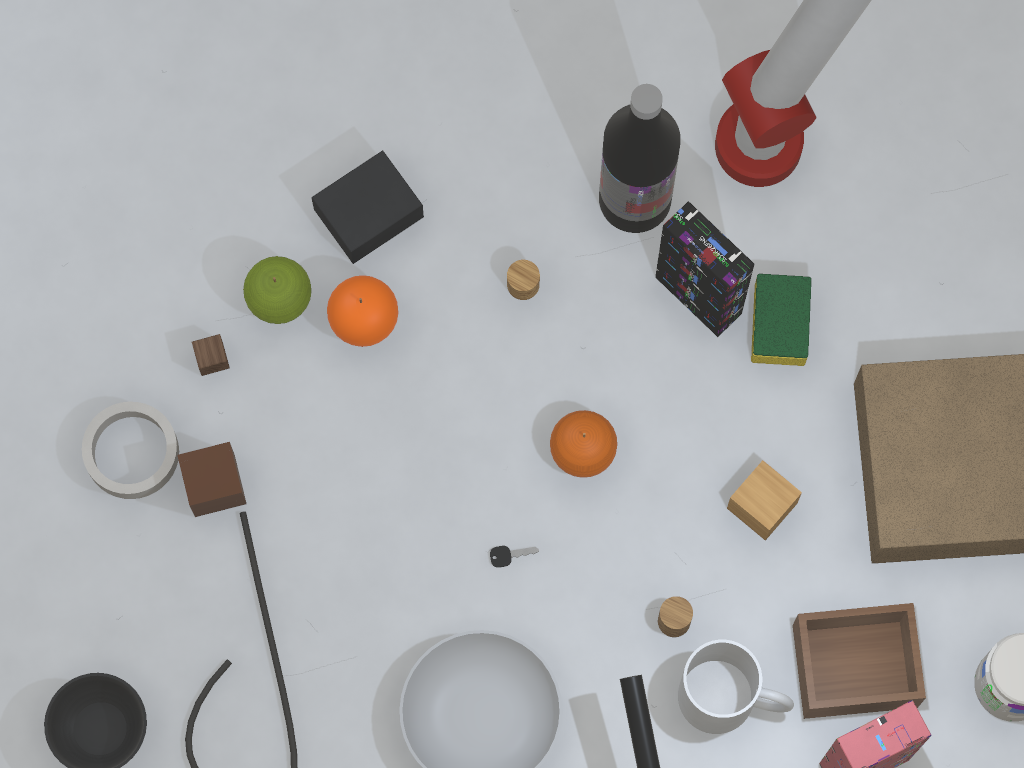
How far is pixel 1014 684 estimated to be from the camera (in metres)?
2.949

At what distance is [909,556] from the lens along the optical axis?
3058 millimetres

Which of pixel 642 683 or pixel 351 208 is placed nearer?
pixel 642 683

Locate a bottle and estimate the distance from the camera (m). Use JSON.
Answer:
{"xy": [639, 163], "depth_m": 2.978}

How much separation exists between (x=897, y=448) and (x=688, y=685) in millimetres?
315

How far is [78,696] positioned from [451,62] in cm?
77.0

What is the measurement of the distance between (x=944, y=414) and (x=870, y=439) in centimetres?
7.9

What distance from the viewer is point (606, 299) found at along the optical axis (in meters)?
3.154

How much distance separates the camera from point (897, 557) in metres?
3.059

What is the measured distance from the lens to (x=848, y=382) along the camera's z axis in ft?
10.270

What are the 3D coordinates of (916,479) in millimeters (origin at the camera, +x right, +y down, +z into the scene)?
(401, 95, 3025)

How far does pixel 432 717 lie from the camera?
119.52 inches

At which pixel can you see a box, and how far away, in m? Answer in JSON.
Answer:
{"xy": [880, 741], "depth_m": 2.858}

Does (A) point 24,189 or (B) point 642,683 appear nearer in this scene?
(B) point 642,683

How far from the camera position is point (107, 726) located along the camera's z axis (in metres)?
3.038

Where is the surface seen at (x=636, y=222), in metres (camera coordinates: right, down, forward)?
(0.128, -0.166, 3.137)

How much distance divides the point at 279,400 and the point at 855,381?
1.933 ft

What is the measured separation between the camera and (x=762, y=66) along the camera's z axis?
2.993m
